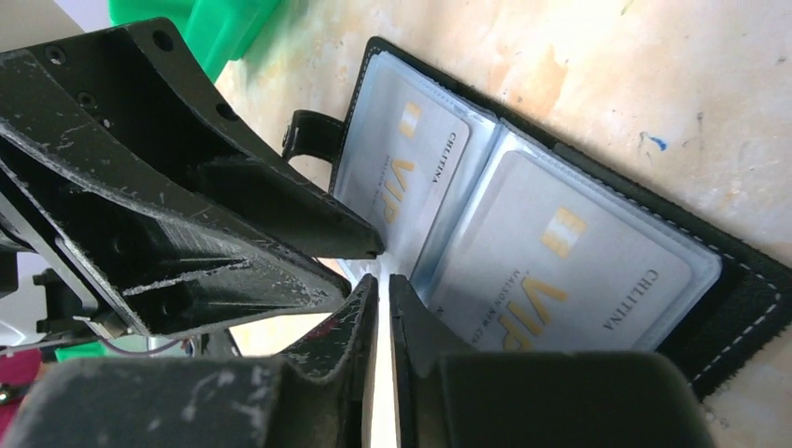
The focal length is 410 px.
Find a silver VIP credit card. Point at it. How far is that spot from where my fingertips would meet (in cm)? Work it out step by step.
Where the fingertips would meet: pixel (385, 282), depth: about 14.9 cm
Silver VIP credit card: pixel (568, 274), depth: about 10.2 cm
Ahead = object depth - fingertip depth = 10.2 - 14.9 = -4.7 cm
Right of the fingertips: about 4.7 cm
Down from the fingertips: about -0.8 cm
Total distance = sqrt(ahead^2 + right^2 + down^2) = sqrt((-4.7)^2 + 4.7^2 + (-0.8)^2) = 6.7 cm
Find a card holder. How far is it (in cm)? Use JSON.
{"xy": [741, 315], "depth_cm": 7.8}
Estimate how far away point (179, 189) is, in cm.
12.8
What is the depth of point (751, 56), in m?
0.076
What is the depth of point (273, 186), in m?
0.154
